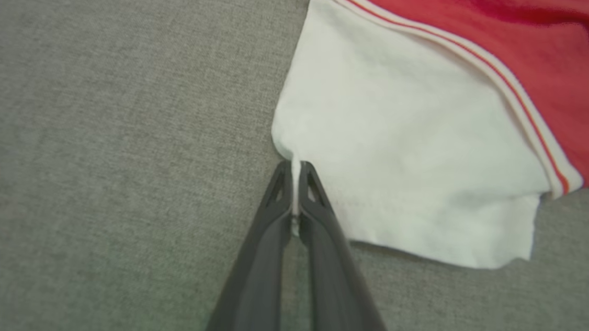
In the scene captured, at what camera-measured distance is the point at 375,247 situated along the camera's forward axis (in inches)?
3.91

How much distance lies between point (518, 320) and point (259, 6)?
7.15 inches

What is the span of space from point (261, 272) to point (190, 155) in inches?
2.19

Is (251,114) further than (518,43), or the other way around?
(518,43)

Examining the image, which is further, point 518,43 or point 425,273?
point 518,43

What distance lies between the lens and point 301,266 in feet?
0.30

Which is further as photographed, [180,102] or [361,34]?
[361,34]

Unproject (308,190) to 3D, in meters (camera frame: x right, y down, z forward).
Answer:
(0.005, 0.008, 0.090)

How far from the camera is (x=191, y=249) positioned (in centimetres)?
8.8

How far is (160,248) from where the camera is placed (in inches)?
3.39

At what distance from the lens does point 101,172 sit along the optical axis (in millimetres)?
89

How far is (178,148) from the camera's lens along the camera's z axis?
9.6 centimetres

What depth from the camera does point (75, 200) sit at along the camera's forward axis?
85mm

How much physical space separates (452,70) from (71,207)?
0.17 m

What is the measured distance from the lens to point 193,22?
116 millimetres

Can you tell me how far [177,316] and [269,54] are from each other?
0.11 metres

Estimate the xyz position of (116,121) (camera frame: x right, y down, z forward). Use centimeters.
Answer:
(-6.9, -1.7, 9.5)

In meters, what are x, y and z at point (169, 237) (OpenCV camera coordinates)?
(-0.043, 0.025, 0.087)

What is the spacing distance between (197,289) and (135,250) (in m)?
0.03

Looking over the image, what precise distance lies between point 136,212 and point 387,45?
130 millimetres

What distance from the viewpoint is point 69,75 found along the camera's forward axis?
0.319 ft
